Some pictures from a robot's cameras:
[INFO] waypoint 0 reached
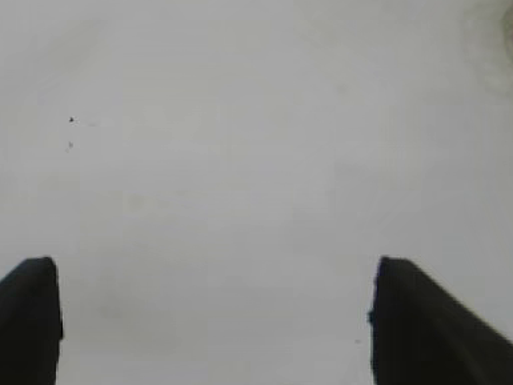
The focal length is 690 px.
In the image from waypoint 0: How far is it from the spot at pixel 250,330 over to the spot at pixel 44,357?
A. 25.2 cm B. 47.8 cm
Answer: A
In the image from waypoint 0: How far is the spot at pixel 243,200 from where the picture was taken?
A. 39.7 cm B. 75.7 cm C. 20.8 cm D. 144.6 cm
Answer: A
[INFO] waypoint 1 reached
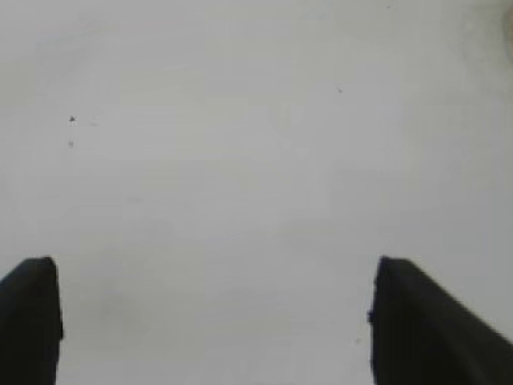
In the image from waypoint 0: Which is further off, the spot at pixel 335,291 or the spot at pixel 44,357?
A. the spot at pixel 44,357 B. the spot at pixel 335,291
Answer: B
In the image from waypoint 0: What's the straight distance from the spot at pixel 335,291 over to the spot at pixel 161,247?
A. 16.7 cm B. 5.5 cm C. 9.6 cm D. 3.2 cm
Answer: C
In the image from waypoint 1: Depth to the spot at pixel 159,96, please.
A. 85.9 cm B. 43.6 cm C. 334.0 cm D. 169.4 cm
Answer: B
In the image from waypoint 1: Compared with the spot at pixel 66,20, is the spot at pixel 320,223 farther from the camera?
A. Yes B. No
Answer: B
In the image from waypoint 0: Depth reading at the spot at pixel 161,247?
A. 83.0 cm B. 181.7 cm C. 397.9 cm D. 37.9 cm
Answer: D
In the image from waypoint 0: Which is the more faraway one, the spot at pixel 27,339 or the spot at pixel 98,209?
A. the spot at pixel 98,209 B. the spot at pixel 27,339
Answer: A
